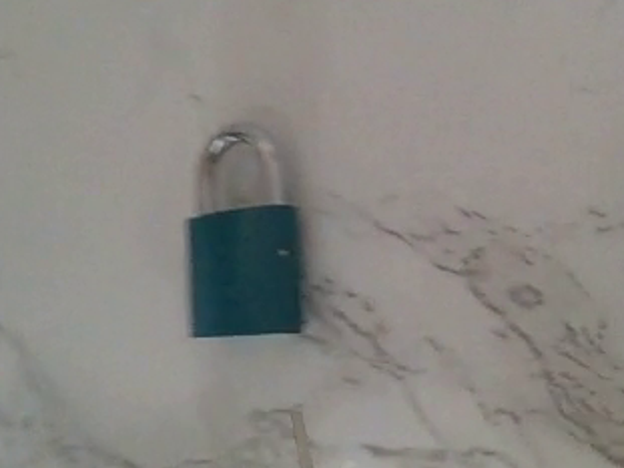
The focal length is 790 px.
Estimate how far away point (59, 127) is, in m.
0.200
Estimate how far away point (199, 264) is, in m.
0.156
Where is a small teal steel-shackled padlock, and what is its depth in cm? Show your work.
Position in the image: (241, 252)
Edge pixels: (241, 127), (247, 334)
Apparent size = sqrt((247 - 241)**2 + (334 - 127)**2) = 207 px
Actual size ~ 4.3 cm
Depth = focal length * actual size / apparent size = 790 * 4.3 / 207 = 16.4 cm
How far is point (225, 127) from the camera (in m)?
0.167
